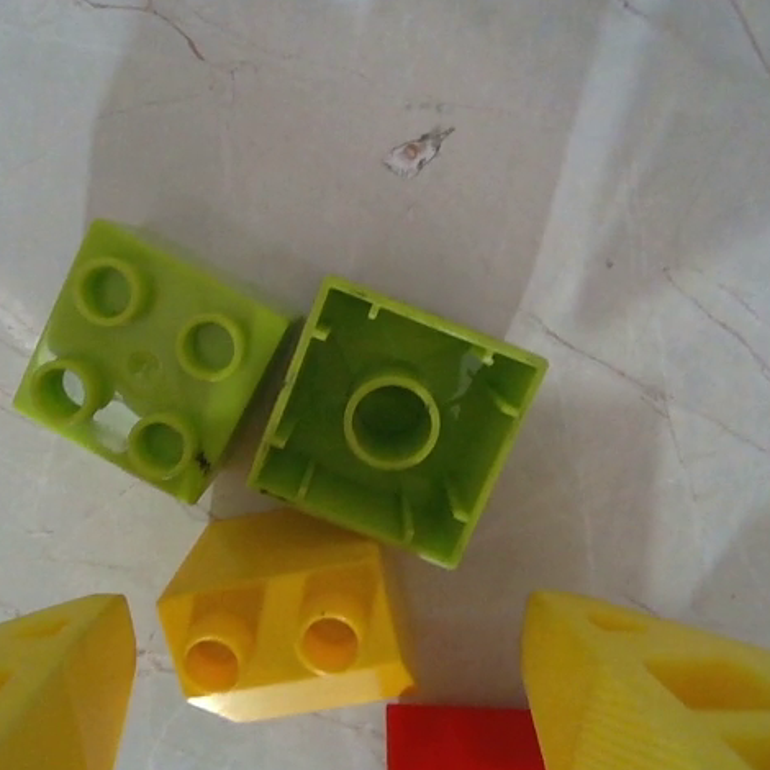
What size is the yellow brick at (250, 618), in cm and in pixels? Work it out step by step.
Real size: about 3.2 cm
Endpoints: (164, 632), (390, 597)
Size in pixels = sqrt((390 - 164)^2 + (632 - 597)^2) = 229 px
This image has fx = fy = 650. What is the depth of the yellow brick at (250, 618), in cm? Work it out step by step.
Depth = focal length * real size / size in pixels = 650 * 3.2 / 229 = 9.1 cm
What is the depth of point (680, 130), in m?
0.098
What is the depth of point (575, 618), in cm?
7.9
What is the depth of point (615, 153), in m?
0.100
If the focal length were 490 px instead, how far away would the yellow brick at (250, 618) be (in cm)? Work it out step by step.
Depth = focal length * real size / size in pixels = 490 * 3.2 / 229 = 6.8 cm
